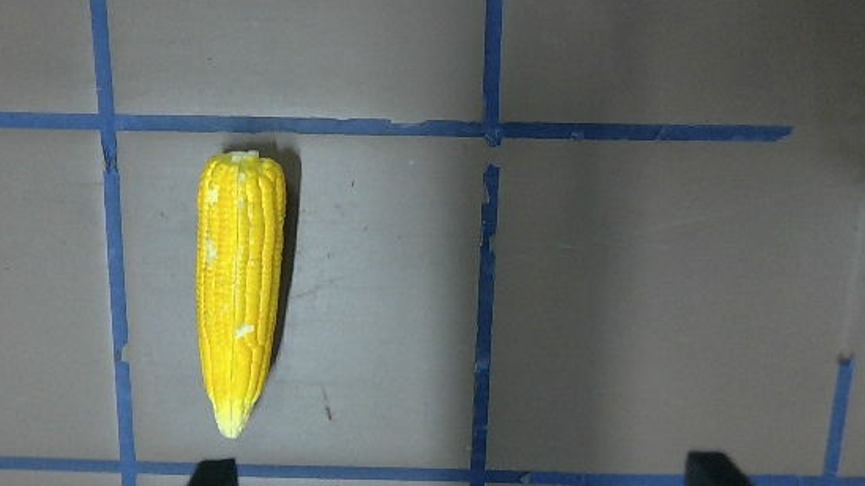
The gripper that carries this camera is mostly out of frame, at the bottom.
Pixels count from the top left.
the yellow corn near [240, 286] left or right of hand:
left
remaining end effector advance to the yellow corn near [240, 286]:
26.7 centimeters
